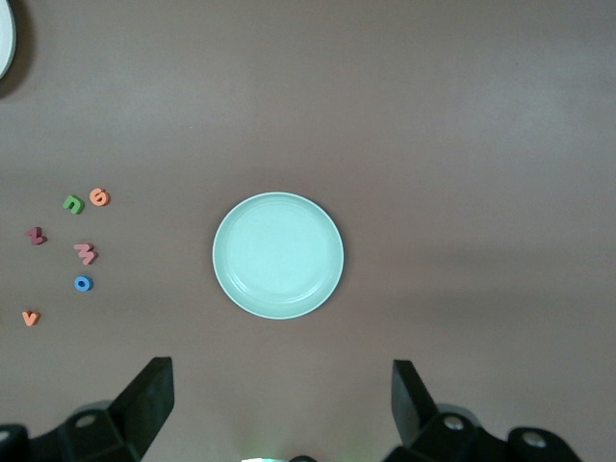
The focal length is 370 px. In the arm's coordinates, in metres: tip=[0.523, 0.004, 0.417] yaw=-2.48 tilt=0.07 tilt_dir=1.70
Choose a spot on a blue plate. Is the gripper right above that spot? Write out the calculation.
Blue plate: pixel (276, 254)
Going straight down, the gripper lands at: (309, 224)
Gap right in the picture ≈ -0.051 m
Gap up in the picture ≈ -0.046 m
Picture right, in the arm's axes = (cos(yaw), sin(yaw)) = (cos(-2.48), sin(-2.48)) = (-0.789, -0.614)
Picture up, in the arm's axes = (-sin(yaw), cos(yaw)) = (0.614, -0.789)
Move = gap right × picture right + gap up × picture up = -0.051 × (-0.789, -0.614) + (-0.046) × (0.614, -0.789) = (0.012, 0.068) m
Goal = tip + move = (0.523, 0.004) + (0.012, 0.068) = (0.535, 0.072) m
Distance to move = √(0.012² + 0.068²) = 0.069 m
Lined up (within 0.02 m)? 0.069 ≥ 0.02, so no
